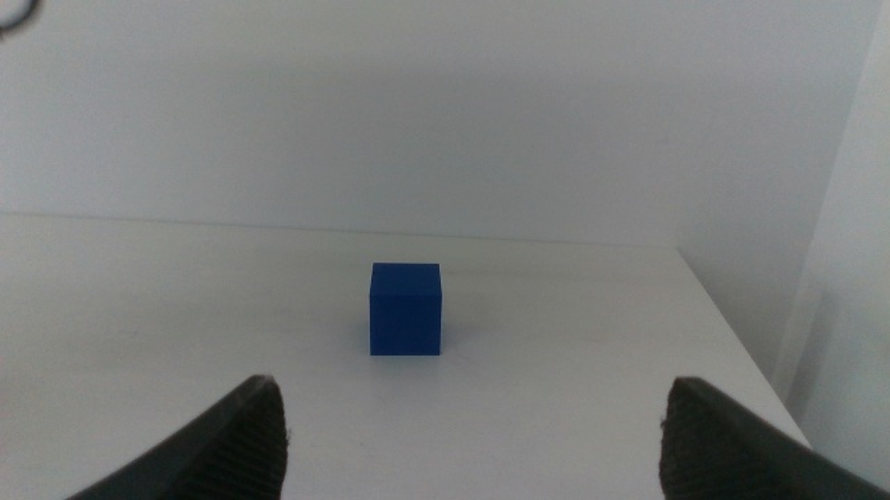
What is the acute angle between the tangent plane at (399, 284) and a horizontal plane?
Approx. 1 deg
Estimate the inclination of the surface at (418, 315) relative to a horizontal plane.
Approx. 85 deg
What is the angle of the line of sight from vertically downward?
Approx. 67 deg
